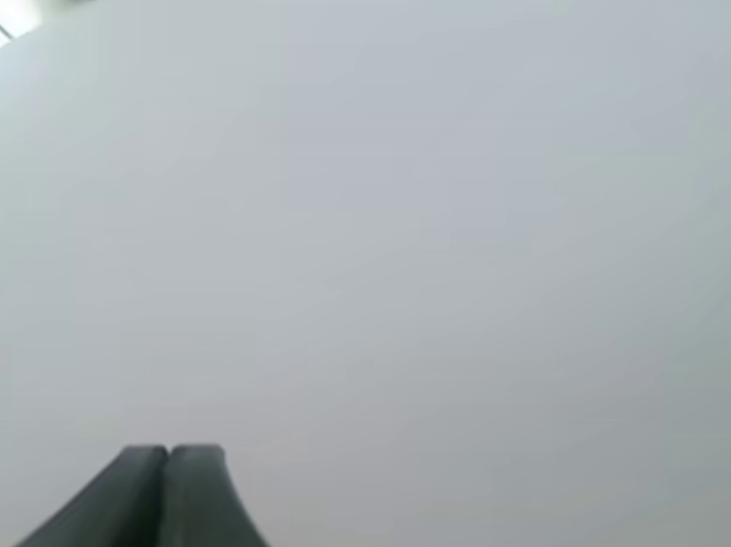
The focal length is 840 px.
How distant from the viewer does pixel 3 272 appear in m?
0.577

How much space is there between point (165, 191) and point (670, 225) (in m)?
0.328

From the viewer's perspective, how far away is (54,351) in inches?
21.83

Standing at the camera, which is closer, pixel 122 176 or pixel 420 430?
pixel 420 430

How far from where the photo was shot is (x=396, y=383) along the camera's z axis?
0.519 meters

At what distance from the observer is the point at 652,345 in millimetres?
505

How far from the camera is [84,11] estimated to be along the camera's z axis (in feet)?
2.072

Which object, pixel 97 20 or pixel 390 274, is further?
pixel 97 20

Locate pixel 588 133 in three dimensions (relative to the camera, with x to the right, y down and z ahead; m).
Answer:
(0.140, -0.088, 0.546)

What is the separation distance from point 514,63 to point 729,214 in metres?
0.165

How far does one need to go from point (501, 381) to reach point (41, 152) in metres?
0.369

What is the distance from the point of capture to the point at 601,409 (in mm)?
499

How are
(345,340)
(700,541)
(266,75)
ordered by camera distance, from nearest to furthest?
(700,541) → (345,340) → (266,75)

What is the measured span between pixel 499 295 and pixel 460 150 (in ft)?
0.331

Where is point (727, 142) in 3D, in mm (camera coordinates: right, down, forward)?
(218, -80, 533)

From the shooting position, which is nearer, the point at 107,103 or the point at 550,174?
the point at 550,174

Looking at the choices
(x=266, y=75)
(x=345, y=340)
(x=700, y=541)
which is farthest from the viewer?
(x=266, y=75)

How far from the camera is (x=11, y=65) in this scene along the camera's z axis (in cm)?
62.9

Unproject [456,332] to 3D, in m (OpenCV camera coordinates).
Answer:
(0.055, 0.037, 0.523)

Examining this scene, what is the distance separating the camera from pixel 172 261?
22.09 inches

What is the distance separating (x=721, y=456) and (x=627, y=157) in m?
0.186

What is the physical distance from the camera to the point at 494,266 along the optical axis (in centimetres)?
53.1

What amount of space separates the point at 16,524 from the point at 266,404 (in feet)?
0.611
